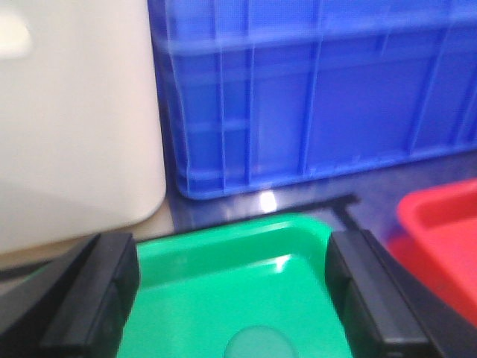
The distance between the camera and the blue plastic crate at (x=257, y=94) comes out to 0.347 metres.
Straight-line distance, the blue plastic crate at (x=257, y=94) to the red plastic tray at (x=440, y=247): 0.202 metres.
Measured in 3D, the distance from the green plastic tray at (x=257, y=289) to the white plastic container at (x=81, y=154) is 0.181 metres.
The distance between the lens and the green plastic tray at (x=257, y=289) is 0.301 metres.
